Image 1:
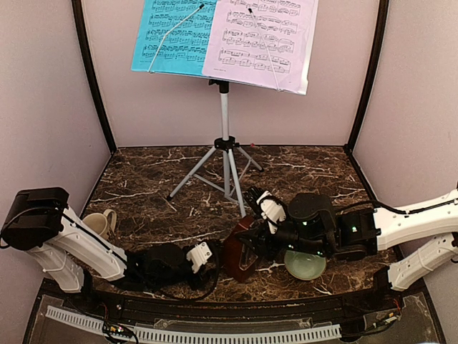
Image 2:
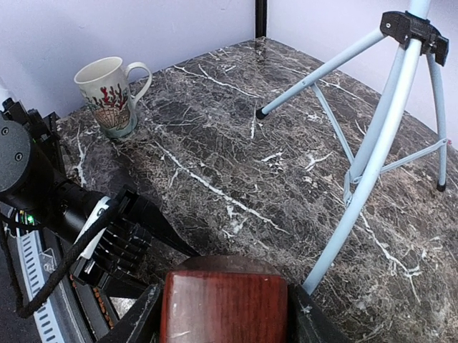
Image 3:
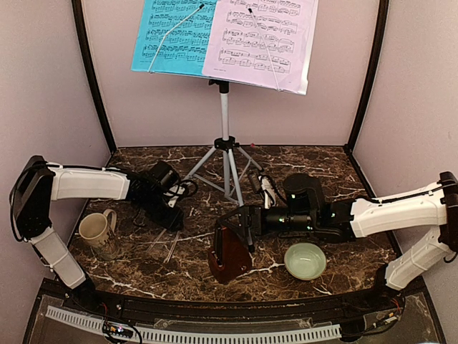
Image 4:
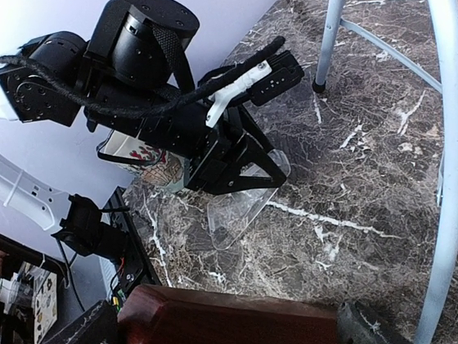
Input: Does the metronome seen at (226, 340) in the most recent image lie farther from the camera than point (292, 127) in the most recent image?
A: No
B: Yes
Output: A
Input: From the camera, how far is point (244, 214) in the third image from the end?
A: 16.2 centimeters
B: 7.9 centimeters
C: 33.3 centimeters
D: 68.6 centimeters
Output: C
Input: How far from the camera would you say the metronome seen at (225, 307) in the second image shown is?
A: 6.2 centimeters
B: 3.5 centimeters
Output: A
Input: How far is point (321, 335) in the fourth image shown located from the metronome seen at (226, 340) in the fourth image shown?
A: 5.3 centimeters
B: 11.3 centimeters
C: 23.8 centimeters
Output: A
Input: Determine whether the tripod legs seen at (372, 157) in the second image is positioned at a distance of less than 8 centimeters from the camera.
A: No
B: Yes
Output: A
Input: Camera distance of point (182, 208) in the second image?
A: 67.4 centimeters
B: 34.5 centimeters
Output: B
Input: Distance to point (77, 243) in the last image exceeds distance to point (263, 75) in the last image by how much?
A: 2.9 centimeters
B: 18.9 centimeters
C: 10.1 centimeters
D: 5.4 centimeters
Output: B
